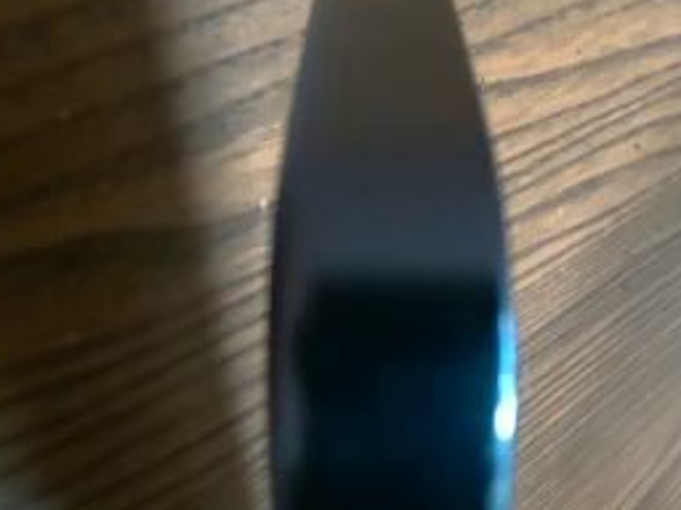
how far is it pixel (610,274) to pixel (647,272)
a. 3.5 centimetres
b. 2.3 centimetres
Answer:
b
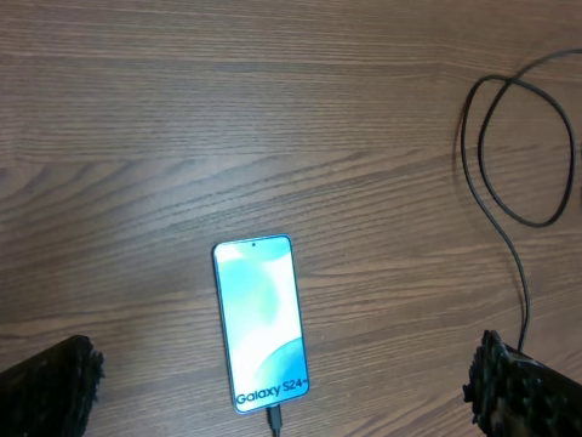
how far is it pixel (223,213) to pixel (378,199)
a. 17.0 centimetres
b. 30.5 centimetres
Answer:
a
